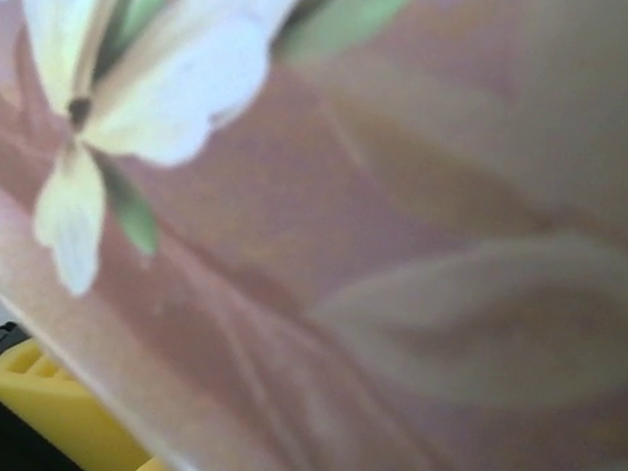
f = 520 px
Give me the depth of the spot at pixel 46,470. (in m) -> That's 0.151 m.
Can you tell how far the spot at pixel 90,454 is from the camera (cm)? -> The spot at pixel 90,454 sits about 13.2 cm away.
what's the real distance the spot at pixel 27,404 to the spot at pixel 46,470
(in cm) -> That's roughly 3.7 cm.
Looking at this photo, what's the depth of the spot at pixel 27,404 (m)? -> Estimated at 0.128 m.
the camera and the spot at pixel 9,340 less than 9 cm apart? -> no
